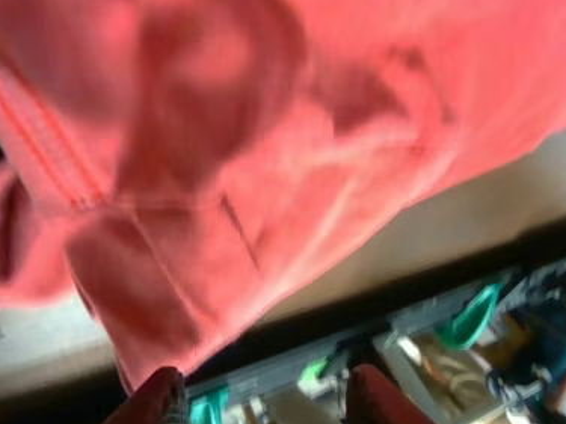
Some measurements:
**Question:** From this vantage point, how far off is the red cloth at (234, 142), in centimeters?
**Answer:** Around 13.8 centimeters

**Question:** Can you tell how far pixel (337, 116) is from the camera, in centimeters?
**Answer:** Around 15.6 centimeters

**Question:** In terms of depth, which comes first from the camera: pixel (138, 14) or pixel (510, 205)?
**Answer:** Pixel (138, 14)

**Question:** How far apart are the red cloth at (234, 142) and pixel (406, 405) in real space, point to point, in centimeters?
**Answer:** Around 8.6 centimeters

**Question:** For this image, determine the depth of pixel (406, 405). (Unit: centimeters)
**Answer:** Around 7.4 centimeters

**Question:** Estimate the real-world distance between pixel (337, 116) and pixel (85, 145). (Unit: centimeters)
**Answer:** Around 7.6 centimeters

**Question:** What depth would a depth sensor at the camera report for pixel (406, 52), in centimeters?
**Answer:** Around 16.2 centimeters

